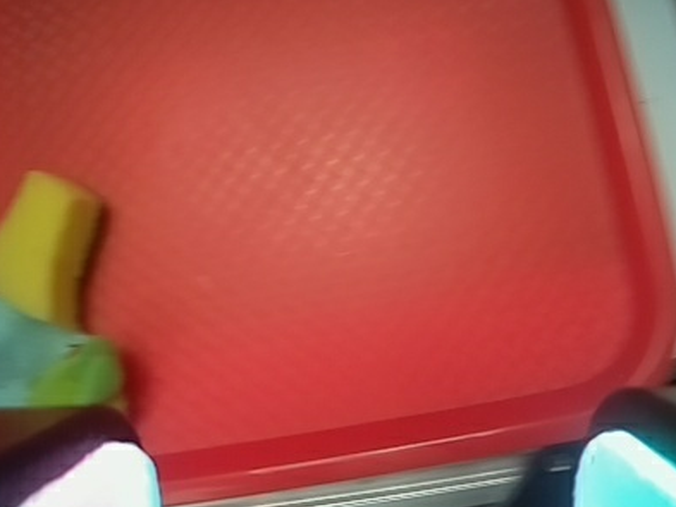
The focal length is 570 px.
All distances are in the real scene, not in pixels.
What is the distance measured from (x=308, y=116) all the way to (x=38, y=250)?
12.9 centimetres

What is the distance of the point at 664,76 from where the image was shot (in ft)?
0.838

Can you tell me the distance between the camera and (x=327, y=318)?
254mm

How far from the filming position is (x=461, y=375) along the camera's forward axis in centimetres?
24.8

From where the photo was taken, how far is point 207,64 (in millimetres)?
267

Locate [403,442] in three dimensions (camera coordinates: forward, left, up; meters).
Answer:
(0.241, -0.028, -0.080)

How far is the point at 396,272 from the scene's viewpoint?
0.253 m

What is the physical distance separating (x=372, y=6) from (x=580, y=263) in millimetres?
153

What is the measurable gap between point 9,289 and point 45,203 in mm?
39

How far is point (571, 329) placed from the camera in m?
0.245

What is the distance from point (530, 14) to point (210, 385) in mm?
225

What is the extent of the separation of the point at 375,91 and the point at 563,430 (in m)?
0.170

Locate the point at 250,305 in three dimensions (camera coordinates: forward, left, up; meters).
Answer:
(0.257, 0.039, -0.023)

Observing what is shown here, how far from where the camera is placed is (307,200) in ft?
0.847

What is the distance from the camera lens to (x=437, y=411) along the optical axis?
24.8 centimetres

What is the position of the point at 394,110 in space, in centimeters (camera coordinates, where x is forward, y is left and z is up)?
(25.8, -2.6, 6.5)

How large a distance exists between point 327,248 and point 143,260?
0.279 feet

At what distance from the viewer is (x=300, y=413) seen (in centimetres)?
25.2
